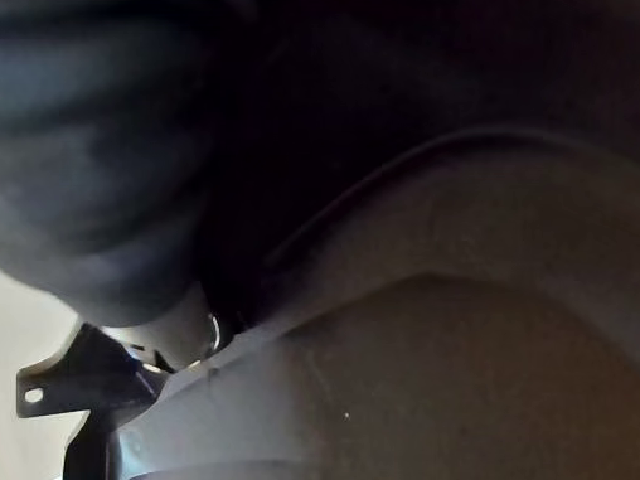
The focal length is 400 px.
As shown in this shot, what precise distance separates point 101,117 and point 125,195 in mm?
14

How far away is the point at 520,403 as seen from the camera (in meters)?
0.08

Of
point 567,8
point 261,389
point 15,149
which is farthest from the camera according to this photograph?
point 261,389

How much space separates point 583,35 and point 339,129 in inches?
1.97

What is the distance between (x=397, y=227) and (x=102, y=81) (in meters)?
0.07

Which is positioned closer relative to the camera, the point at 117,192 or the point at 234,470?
the point at 117,192

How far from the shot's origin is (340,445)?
0.309ft

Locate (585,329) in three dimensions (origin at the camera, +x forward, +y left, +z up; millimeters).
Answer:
(82, -52, -18)

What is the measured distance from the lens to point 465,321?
91mm

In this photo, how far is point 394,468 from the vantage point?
0.09 metres

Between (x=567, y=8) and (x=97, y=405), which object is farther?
(x=97, y=405)

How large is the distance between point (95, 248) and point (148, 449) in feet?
0.26

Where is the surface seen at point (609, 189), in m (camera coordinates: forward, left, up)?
(0.085, -0.056, 0.009)

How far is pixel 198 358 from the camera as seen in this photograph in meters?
0.12

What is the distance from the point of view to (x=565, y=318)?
0.277ft

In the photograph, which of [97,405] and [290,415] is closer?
[290,415]

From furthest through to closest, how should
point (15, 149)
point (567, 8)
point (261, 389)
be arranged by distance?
point (261, 389)
point (567, 8)
point (15, 149)

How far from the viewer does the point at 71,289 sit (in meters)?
0.08

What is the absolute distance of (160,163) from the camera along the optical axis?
7.4 centimetres

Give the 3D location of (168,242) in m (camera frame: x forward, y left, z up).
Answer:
(0.085, 0.033, -0.001)

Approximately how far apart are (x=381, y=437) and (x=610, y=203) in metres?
0.07

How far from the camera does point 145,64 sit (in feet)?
0.21

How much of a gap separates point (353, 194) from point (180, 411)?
3.32 inches
